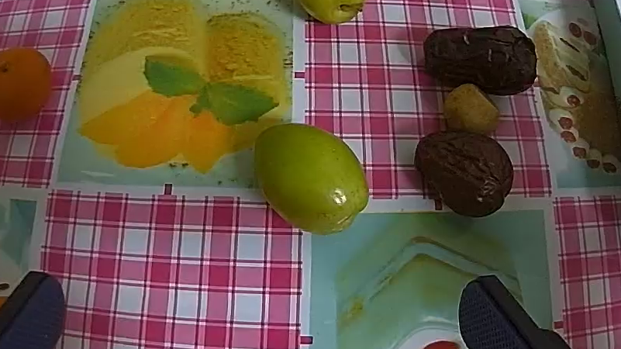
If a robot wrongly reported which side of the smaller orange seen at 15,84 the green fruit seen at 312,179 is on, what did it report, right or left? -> left
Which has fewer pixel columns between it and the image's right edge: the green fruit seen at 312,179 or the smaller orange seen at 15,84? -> the green fruit
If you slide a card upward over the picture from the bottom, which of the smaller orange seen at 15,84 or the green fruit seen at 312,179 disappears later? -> the smaller orange
